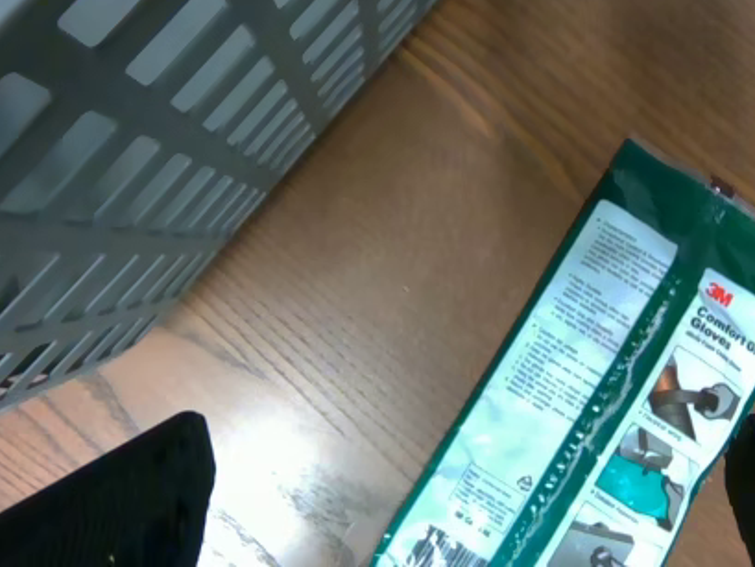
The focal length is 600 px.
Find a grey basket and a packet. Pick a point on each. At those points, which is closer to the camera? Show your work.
Grey basket: pixel (82, 157), depth ≈ 12.8 cm
Packet: pixel (672, 296), depth ≈ 33.1 cm
Compare the depths: 12.8 < 33.1
Closer to the camera: grey basket
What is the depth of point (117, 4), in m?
0.10
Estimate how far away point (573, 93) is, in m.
0.35
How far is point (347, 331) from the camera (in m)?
0.33
